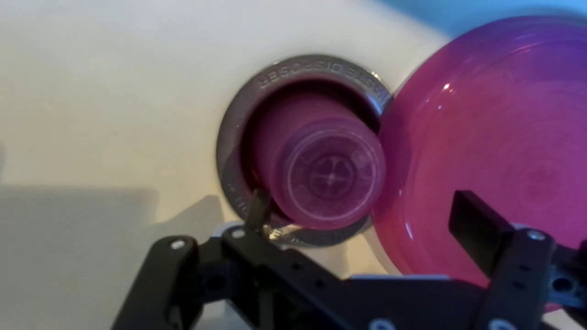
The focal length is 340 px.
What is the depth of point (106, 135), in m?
0.177
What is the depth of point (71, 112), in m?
0.172
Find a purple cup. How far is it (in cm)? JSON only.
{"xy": [318, 159], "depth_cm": 15.5}
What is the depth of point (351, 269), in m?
0.217
